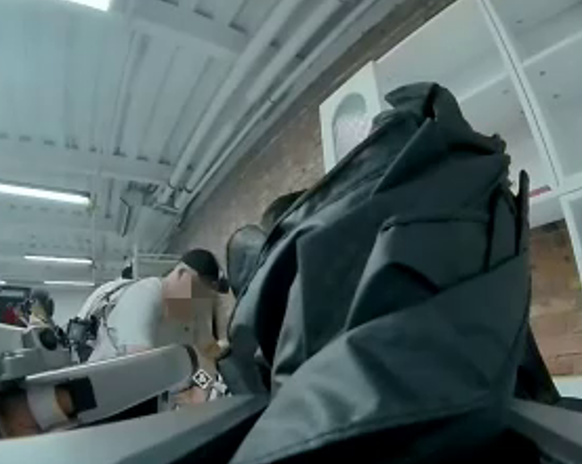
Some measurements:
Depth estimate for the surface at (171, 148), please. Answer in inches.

Looks like 130.7 in.

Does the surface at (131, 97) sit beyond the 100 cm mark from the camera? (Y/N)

Y

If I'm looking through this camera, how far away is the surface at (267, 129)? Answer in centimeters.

About 244.5 cm from the camera.

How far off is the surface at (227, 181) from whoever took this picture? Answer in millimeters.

3037 mm.

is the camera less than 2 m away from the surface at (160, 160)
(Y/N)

N

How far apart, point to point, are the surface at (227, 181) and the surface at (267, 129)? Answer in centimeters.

Just about 78.4 cm.

